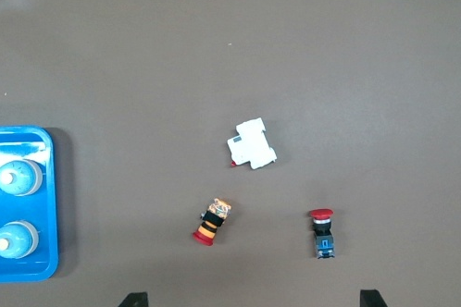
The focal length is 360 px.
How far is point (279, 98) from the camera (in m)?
0.62
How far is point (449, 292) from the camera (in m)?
0.62
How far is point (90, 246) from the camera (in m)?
0.63
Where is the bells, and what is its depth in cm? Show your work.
Position in the image: (14, 240)
Opposite edges: (15, 221), (15, 259)
Size in the image = 259 - 221 = 38 px
Real size ~ 6.3 cm
Distance from the camera = focal length * real size / size in the image = 360 * 6.3 / 38 = 59.7 cm
